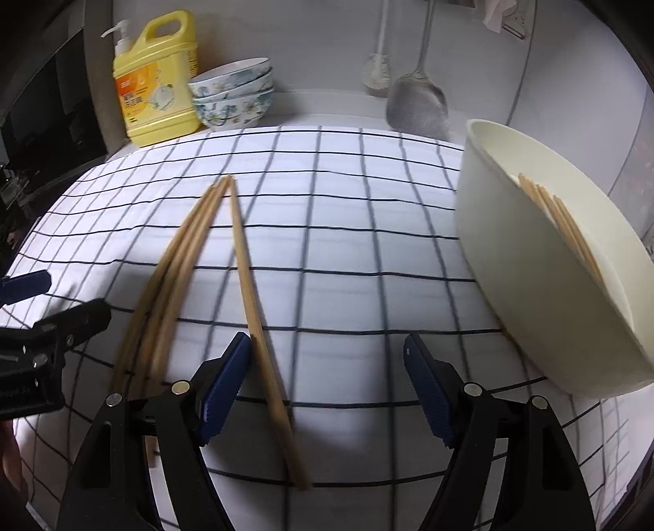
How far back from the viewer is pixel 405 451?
3.63 inches

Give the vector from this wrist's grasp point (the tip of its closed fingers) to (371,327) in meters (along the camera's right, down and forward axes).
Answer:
(0.022, -0.010, 0.002)

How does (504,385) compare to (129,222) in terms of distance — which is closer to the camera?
(504,385)

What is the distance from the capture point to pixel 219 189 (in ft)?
0.65

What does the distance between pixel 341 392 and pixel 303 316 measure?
4.5cm

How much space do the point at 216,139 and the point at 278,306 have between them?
241 millimetres

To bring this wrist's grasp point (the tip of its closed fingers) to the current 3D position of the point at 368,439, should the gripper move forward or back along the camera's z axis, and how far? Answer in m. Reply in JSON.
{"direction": "back", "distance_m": 0.033}

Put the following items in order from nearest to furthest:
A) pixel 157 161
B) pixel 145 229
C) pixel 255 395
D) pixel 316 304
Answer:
pixel 255 395 < pixel 316 304 < pixel 145 229 < pixel 157 161

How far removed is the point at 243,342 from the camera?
10.8 centimetres

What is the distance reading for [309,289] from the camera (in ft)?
0.47

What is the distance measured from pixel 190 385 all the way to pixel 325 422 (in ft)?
0.20

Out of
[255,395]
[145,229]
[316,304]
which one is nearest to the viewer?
[255,395]

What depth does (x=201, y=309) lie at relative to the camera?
13.1cm

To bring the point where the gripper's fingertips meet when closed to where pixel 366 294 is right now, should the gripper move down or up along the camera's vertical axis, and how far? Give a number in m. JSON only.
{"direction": "up", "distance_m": 0.027}

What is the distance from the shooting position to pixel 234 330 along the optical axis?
12.5 centimetres

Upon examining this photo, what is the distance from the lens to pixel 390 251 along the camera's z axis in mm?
165

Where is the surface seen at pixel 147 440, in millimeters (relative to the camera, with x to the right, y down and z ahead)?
(-91, 81, 81)

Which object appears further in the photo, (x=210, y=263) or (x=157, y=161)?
(x=157, y=161)

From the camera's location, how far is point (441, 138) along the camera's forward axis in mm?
303

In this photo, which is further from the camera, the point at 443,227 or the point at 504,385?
the point at 443,227

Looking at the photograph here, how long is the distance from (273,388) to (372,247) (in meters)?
0.11

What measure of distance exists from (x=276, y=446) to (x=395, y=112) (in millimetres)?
372

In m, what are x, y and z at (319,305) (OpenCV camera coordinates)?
(-0.005, 0.015, 0.138)

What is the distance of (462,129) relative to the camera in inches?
13.82

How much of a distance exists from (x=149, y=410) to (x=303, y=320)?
89 mm

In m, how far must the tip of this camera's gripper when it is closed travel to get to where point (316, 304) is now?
0.03

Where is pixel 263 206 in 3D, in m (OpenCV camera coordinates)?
(-0.051, -0.057, 0.187)
